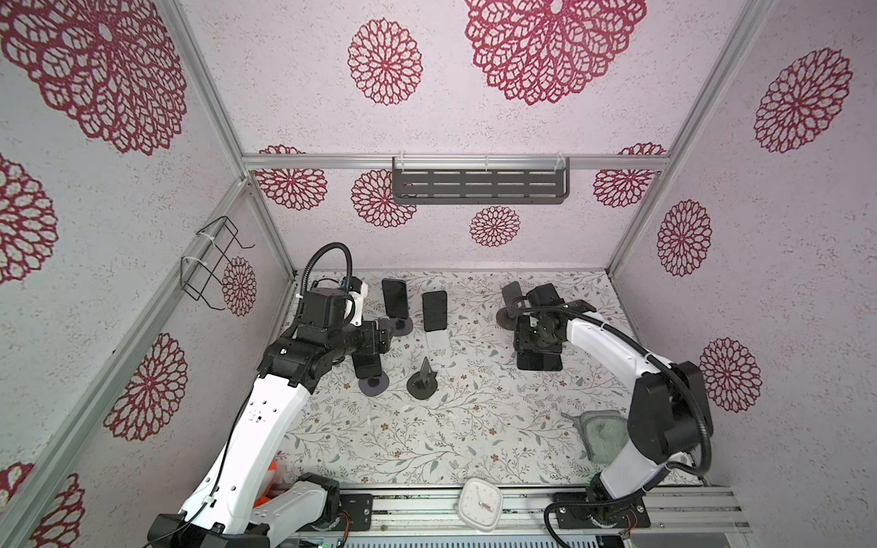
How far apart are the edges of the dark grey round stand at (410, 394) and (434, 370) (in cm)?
10.0
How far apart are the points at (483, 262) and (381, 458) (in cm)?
76.2
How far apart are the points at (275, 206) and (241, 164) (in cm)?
15.9
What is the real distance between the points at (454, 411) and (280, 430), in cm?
53.3
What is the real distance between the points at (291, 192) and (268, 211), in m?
0.108
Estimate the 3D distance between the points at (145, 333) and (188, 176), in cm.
37.4
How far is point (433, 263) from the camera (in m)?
1.257
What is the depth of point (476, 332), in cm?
107.4
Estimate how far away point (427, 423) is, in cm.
89.0
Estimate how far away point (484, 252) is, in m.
1.237
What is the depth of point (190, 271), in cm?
73.5
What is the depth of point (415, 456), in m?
0.835
